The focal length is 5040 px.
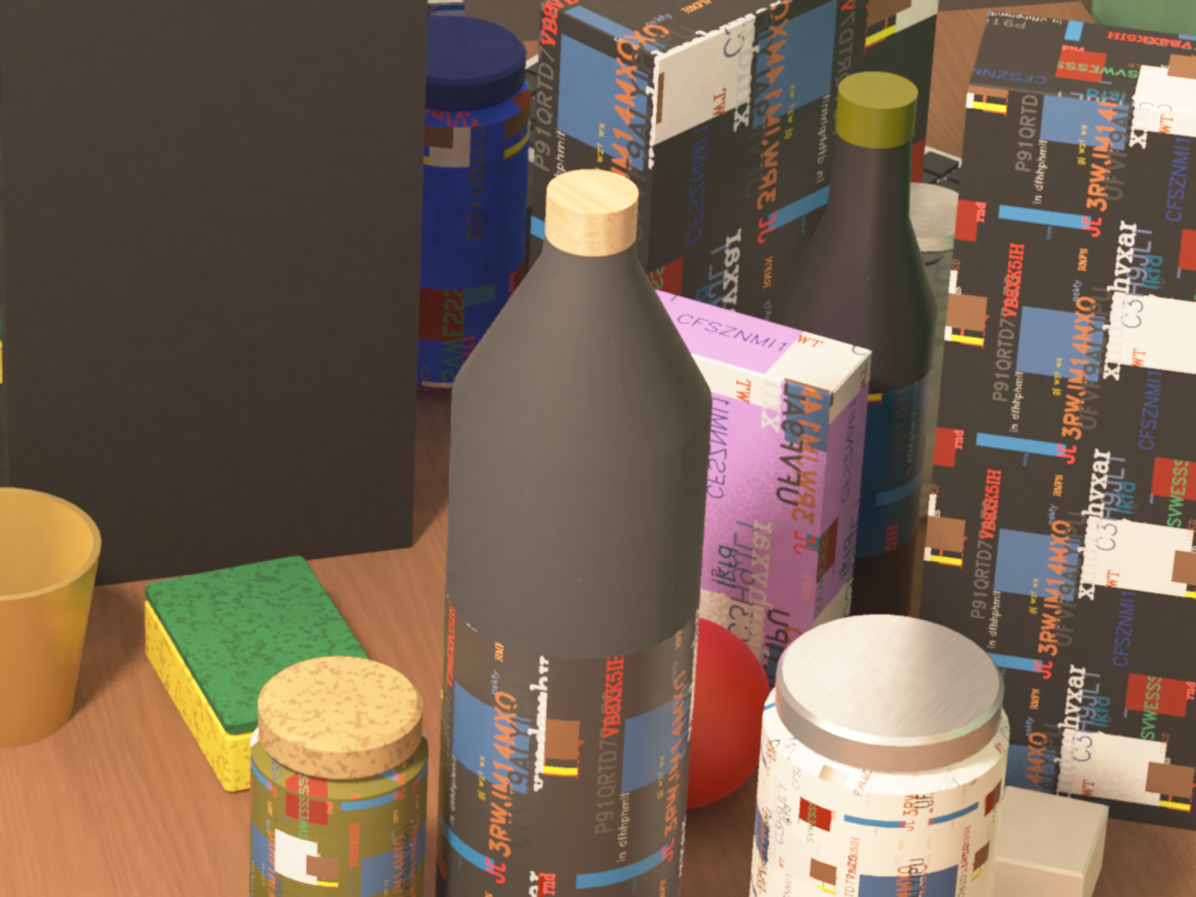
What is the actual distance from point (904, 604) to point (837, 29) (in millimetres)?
230

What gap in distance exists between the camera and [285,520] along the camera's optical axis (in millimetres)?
2016

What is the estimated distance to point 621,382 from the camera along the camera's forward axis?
166.2 centimetres

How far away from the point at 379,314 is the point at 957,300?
0.915 feet

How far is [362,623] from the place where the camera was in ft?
6.54

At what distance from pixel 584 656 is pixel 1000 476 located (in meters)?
0.21

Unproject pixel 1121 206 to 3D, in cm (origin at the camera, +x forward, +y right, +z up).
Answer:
(176.7, 18.4, 8.5)

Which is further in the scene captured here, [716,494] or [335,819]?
[716,494]

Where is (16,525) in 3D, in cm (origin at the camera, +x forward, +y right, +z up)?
(192.9, -22.3, -3.0)

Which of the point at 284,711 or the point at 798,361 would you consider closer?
the point at 284,711

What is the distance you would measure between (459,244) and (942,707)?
441 mm

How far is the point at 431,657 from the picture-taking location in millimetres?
1974

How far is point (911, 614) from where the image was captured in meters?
2.02

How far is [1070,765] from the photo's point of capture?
1893 mm

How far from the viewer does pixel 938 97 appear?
7.855 ft

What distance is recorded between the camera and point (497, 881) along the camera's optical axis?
1.76 m

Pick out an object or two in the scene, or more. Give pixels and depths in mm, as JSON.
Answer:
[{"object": "jar", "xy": [338, 782], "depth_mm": 1725}]
